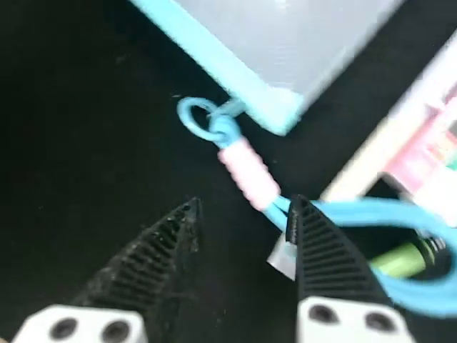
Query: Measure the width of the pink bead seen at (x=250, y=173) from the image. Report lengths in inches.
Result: 0.6 in.
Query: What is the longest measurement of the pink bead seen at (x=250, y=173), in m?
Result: 0.035 m.
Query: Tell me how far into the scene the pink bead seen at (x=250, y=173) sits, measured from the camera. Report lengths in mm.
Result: 155 mm.
